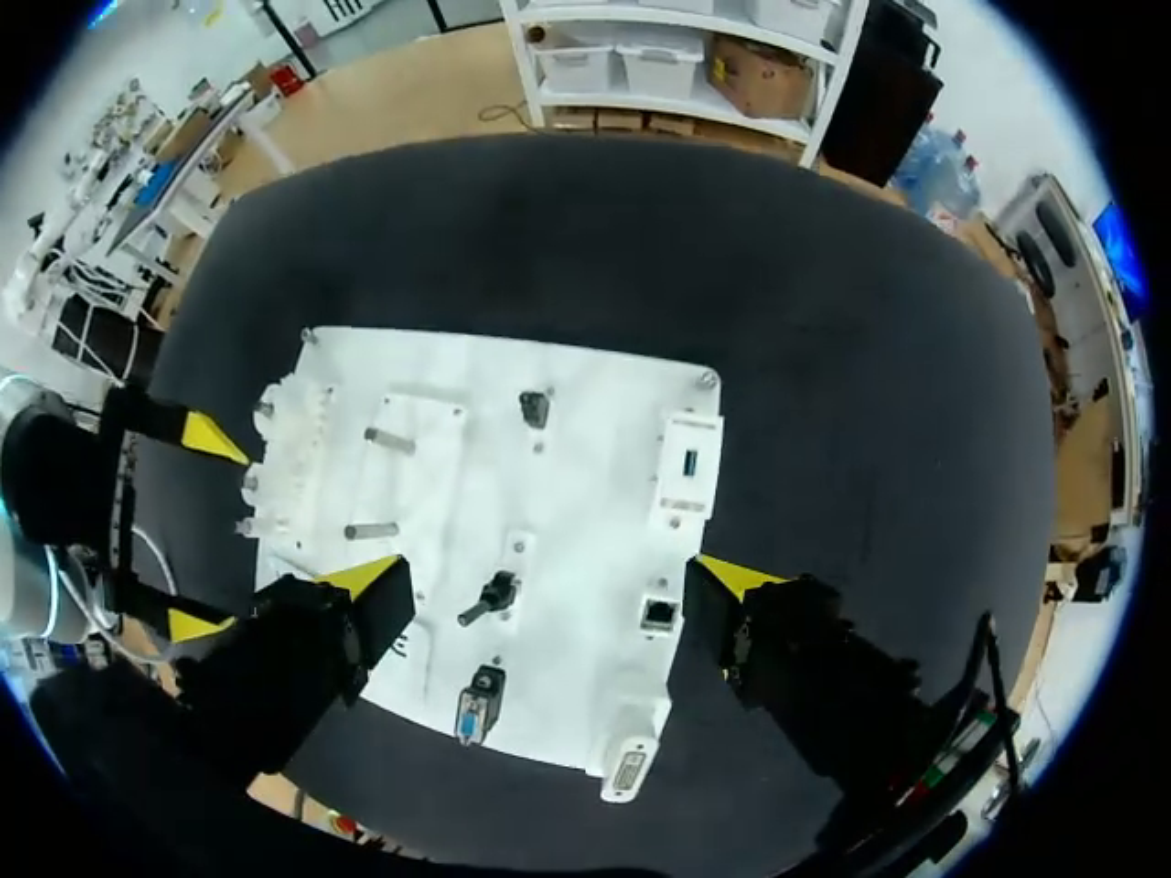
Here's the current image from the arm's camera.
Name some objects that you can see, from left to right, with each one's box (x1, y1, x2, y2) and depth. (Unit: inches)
1. white plastic board: [243, 327, 723, 776]; 7.9 in
2. metal peg: [344, 521, 399, 541]; 6.5 in
3. metal peg: [364, 428, 415, 455]; 6.9 in
4. cardboard box: [596, 110, 644, 132]; 44.1 in
5. cardboard box: [648, 113, 697, 135]; 42.2 in

